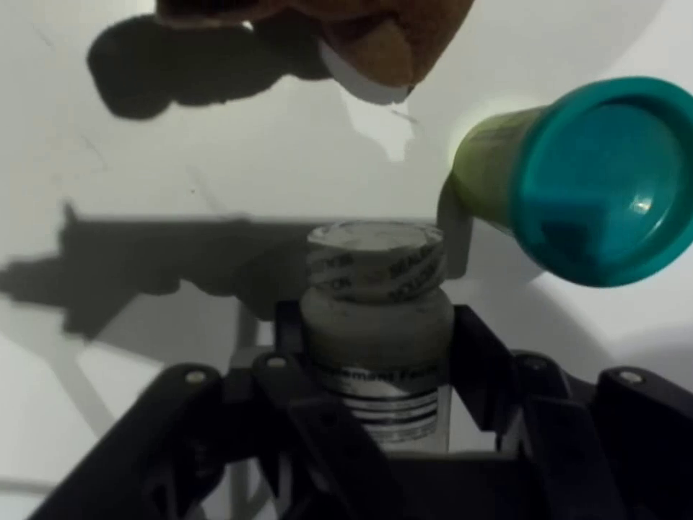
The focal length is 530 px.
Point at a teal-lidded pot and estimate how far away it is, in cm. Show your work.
Position in the image: (619, 181)
Edges: (563, 96), (626, 283)
Apparent span = √((626 − 563)² + (283 − 96)²) = 197 px
True span ≈ 5.0 cm
Distance = focal length × true span / apparent span = 530 × 5.0 / 197 = 13.5 cm
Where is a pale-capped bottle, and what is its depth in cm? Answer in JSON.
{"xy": [379, 344], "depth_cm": 14.0}
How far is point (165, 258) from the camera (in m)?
0.18
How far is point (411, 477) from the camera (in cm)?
8.9
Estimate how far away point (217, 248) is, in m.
0.18
